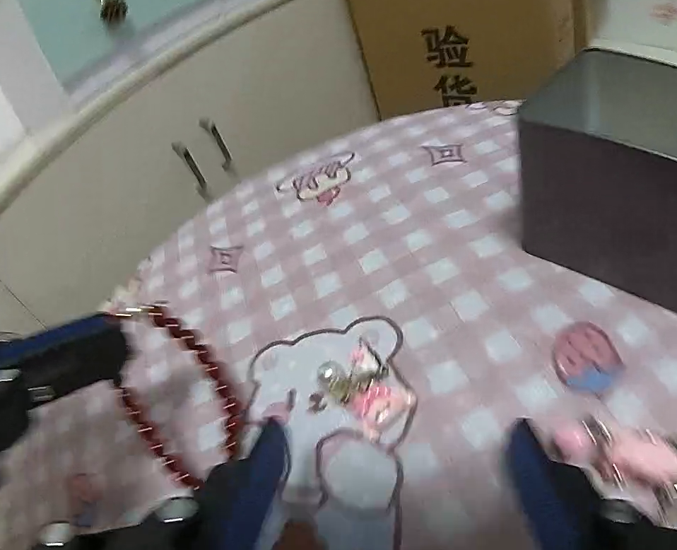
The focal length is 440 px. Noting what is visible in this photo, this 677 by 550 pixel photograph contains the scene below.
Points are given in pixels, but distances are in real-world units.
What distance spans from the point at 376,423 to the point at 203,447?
2.92 inches

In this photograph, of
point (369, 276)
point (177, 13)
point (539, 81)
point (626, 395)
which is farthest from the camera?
point (539, 81)

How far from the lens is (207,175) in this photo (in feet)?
2.402

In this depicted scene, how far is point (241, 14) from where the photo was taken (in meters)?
0.692

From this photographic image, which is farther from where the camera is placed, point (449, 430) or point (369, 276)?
point (369, 276)

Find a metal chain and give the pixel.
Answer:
(645, 453)

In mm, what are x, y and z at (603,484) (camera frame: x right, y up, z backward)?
(81, -65, -106)

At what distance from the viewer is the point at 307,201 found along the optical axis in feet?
0.855

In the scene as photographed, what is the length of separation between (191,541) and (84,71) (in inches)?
30.39

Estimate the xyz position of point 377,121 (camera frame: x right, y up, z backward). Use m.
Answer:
(0.094, 0.404, -1.095)

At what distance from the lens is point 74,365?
0.123m

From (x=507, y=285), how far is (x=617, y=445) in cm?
8.5

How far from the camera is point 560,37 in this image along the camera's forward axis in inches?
28.69

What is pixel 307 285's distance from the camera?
21.1cm

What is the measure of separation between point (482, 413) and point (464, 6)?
0.854 meters

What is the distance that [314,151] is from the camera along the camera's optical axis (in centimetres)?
30.5

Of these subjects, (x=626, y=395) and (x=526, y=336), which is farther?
(x=526, y=336)

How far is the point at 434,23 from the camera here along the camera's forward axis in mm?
793
